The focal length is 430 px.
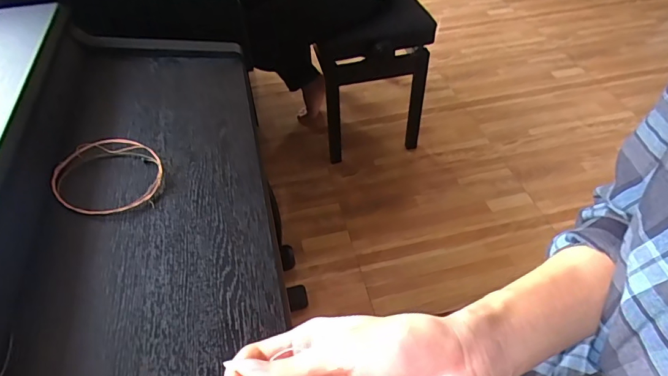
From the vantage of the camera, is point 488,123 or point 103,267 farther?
point 488,123

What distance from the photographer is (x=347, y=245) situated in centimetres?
126.9

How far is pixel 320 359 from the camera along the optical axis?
0.756ft

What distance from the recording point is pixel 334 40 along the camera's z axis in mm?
1183

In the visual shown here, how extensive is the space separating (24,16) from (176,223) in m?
0.36

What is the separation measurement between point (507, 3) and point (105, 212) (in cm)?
237.8

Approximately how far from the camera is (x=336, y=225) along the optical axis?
1338 mm

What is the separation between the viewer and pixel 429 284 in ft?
3.76

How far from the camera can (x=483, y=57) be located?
6.222ft

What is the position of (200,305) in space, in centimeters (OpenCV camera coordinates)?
(-10.5, 9.3, 33.8)

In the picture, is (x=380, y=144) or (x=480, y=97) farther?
(x=480, y=97)

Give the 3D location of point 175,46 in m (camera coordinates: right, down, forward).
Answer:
(-0.215, -0.192, 0.585)

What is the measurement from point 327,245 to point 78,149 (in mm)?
904

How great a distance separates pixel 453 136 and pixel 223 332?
1.37 m

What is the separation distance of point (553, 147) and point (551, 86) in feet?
1.27

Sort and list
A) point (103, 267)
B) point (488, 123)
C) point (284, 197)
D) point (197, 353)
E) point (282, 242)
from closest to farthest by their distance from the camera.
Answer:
point (197, 353) < point (103, 267) < point (282, 242) < point (284, 197) < point (488, 123)

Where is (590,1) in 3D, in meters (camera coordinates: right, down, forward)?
(1.325, -0.964, 2.228)

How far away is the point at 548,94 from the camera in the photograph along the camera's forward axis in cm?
170.0

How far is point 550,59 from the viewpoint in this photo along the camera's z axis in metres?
1.88

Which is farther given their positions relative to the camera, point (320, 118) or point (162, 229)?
point (320, 118)

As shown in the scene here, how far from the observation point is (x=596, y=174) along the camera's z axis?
54.64 inches

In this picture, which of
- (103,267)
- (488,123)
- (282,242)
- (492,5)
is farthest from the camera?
(492,5)

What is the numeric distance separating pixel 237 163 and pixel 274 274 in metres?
0.15
